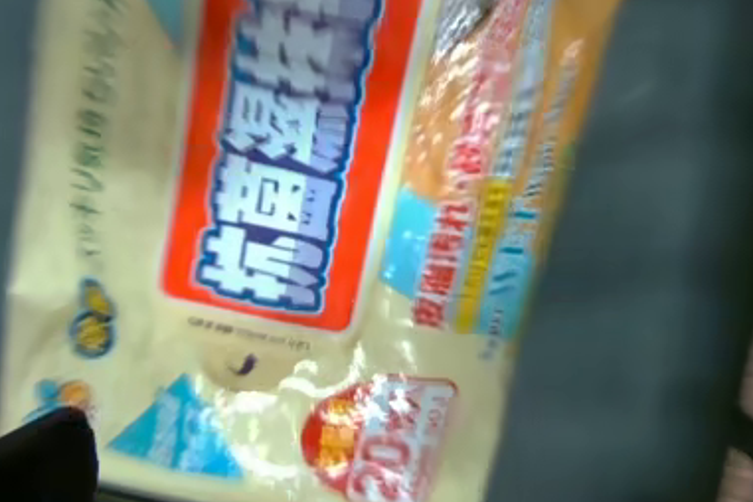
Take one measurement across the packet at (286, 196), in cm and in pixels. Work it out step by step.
Physical size ≈ 12.3 cm
Edges: (26, 166), (550, 228)
Apparent size = √((550 − 26)² + (228 − 166)²) = 528 px
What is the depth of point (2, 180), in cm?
16.7
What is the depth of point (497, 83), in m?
0.139
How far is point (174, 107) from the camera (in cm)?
13.5
